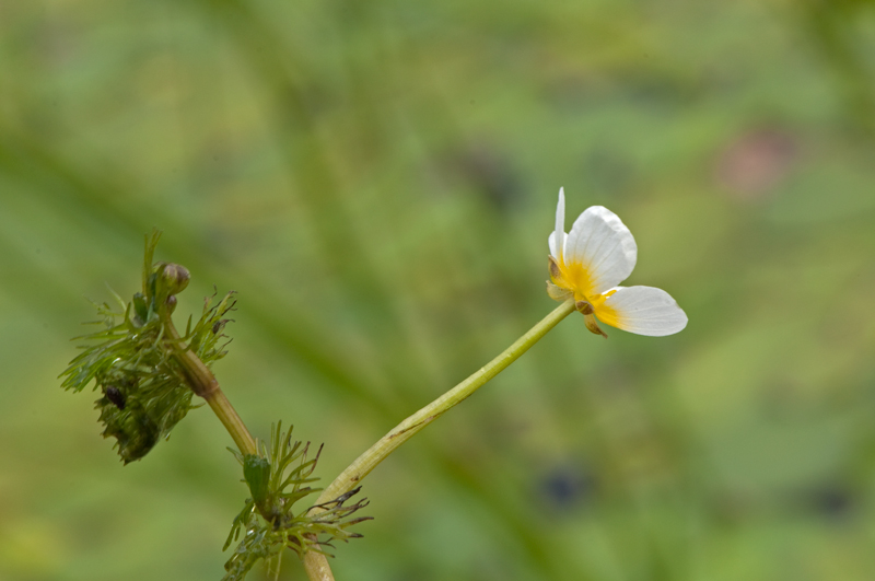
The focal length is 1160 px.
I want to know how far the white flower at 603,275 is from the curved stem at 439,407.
2.2 cm.
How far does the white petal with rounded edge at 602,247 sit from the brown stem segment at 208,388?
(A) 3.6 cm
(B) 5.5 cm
(A) 3.6 cm
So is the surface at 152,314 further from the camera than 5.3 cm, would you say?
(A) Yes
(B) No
(A) Yes
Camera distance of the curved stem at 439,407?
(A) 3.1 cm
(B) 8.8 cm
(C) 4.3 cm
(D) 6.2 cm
(B) 8.8 cm
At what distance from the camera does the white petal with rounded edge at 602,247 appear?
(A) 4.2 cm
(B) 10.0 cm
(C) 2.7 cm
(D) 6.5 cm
(B) 10.0 cm
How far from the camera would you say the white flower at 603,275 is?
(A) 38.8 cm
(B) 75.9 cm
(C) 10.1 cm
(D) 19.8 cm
(C) 10.1 cm
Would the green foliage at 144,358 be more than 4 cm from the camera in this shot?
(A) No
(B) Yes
(B) Yes
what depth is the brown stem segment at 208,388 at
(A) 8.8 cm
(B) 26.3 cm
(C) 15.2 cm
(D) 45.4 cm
(A) 8.8 cm
